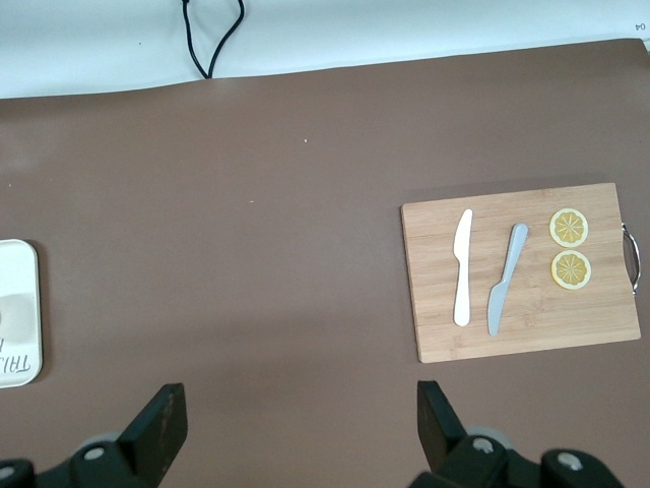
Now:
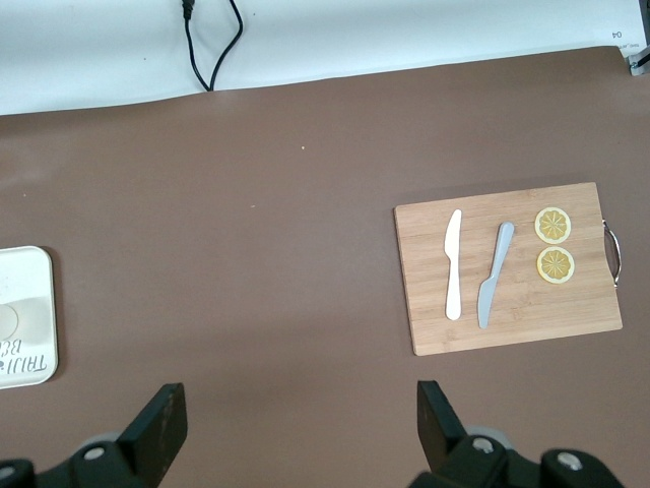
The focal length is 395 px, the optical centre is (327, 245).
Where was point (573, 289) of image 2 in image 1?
[589, 295]
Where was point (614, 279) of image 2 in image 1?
[633, 285]
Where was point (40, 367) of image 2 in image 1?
[23, 368]
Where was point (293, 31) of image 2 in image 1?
[297, 16]
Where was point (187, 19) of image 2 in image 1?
[185, 2]
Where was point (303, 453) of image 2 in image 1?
[300, 464]
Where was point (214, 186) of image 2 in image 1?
[211, 179]
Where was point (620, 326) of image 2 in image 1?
[637, 336]
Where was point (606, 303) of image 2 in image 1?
[624, 311]
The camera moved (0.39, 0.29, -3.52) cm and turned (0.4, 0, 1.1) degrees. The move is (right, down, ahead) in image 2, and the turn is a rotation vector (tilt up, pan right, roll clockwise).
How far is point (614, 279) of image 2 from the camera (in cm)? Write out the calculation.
Match in image 1: (633, 285)
Lens distortion: small
Corrected for the turn = (633, 285) rotated by (-0.4, 0, -1.1) degrees = (634, 282)
Parallax in x = 634 - 614 = 20 px
Pixels from centre = 634 - 327 = 307 px
Depth = (focal length * move right - pixels from centre * move ahead) / parallax = (395 * 0.39 - 307 * (-3.52)) / 20 = (154.05 - (-1080.64)) / 20 = 1234.69 / 20 = 61.7 cm
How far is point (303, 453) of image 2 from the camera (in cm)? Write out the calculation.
Match in image 1: (300, 464)
Lens distortion: small
Corrected for the turn = (300, 464) rotated by (-0.4, 0, -1.1) degrees = (304, 468)
Parallax in y = 468 - 453 = 15 px
Pixels from centre = 468 - 245 = 223 px
Depth = (focal length * move down - pixels from centre * move ahead) / parallax = (395 * 0.29 - 223 * (-3.52)) / 15 = (114.55 - (-784.96)) / 15 = 899.51 / 15 = 60.0 cm
